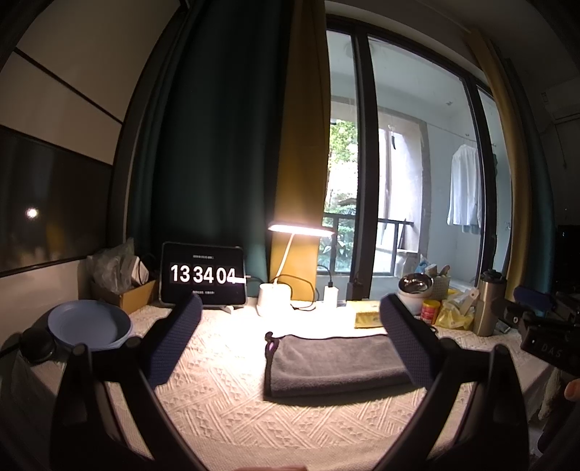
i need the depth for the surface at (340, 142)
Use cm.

Roughly 228.4 cm.

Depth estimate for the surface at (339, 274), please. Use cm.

255.5 cm or so.

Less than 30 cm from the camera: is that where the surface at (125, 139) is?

No.

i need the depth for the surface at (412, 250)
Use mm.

2308 mm, roughly.

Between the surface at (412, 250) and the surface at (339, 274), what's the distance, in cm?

92.6 cm

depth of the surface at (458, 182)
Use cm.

Its depth is about 162.4 cm.

